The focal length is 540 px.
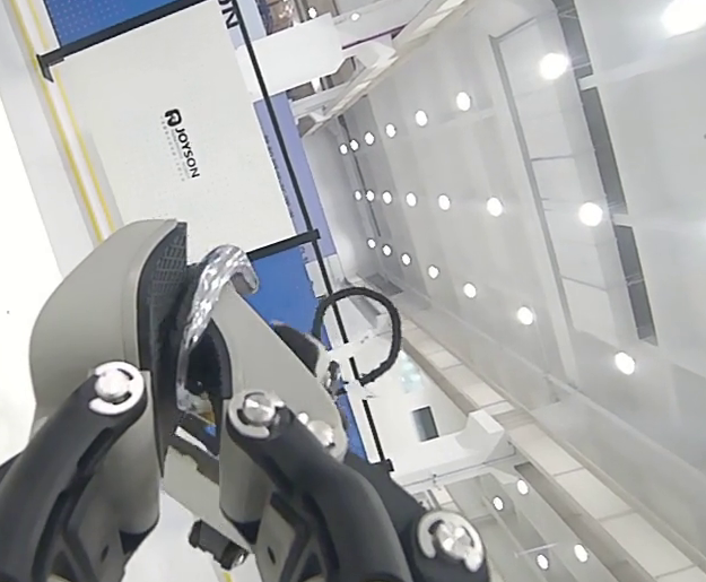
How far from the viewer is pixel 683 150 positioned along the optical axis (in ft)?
24.007

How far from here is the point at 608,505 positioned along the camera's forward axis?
8855 mm

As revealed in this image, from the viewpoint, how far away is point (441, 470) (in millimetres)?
9614

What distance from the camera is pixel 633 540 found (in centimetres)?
850.9

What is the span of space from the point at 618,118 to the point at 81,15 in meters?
7.068

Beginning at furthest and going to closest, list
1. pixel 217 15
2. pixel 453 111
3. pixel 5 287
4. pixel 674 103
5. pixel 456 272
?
pixel 456 272, pixel 453 111, pixel 674 103, pixel 217 15, pixel 5 287

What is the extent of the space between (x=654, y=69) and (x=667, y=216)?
176.7 centimetres

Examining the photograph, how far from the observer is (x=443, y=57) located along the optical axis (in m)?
8.933

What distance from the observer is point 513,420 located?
977.8 cm

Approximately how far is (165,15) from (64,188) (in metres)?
1.084

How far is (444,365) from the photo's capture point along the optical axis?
1045.1cm

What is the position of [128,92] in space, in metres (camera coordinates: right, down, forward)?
(-1.213, -1.114, 2.778)

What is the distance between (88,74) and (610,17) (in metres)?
6.926

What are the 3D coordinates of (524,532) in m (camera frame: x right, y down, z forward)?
(2.760, 3.978, 9.933)

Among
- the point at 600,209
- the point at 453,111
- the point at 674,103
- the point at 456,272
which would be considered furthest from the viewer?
the point at 456,272

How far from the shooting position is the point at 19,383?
42.2 cm

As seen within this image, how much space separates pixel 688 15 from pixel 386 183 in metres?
4.734

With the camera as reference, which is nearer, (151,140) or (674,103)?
(151,140)

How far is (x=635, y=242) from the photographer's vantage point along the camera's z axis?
810.9cm

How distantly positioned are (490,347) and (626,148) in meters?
3.865

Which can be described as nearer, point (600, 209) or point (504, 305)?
point (600, 209)

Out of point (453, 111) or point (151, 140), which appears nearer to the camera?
point (151, 140)

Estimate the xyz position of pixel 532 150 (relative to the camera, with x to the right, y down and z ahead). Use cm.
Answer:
(252.2, -202.4, 862.7)
